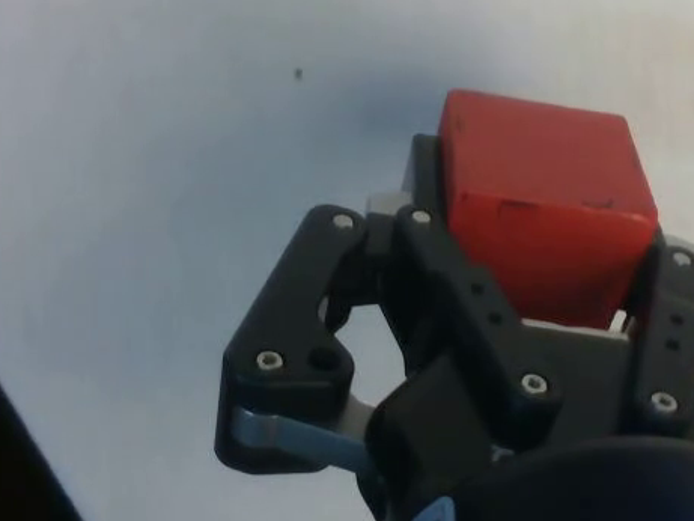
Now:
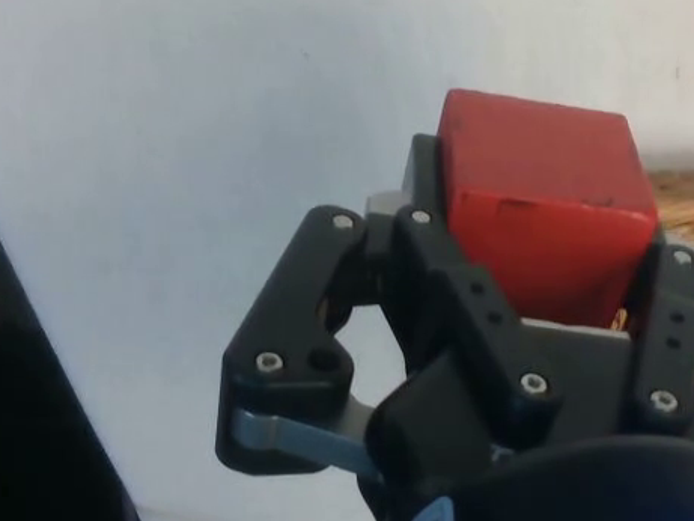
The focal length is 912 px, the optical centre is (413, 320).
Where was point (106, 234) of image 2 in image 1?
[129, 413]
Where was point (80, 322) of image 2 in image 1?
[103, 489]
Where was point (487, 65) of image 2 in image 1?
hidden
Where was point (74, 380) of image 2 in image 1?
out of view
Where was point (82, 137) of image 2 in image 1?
[104, 332]
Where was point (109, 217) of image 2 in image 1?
[132, 399]
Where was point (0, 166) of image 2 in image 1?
[21, 359]
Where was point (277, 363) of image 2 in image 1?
moved
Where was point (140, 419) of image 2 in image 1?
out of view
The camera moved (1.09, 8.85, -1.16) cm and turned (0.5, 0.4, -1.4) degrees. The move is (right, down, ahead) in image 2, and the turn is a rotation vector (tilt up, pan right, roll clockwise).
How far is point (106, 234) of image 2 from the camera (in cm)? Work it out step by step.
Match in image 1: (129, 413)
Lens distortion: small
Without the rotation = (129, 413) rotated by (-0.5, -0.4, 1.4) degrees = (119, 414)
Parallax in y = 414 − 234 = 180 px
Pixels from centre = 414 − 320 = 94 px
Depth = (focal length × move down − pixels from centre × move ahead) ÷ parallax = (912 × 8.85 − 94 × (-1.16)) ÷ 180 = (8071.2 − (-109.04)) ÷ 180 = 8180.24 ÷ 180 = 45.4 cm
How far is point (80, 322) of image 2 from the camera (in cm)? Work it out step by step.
Match in image 1: (103, 489)
Lens distortion: small
Without the rotation = (103, 489) rotated by (-0.5, -0.4, 1.4) degrees = (91, 490)
Parallax in y = 490 − 322 = 168 px
Pixels from centre = 490 − 320 = 170 px
Depth = (focal length × move down − pixels from centre × move ahead) ÷ parallax = (912 × 8.85 − 170 × (-1.16)) ÷ 168 = (8071.2 − (-197.2)) ÷ 168 = 8268.4 ÷ 168 = 49.2 cm
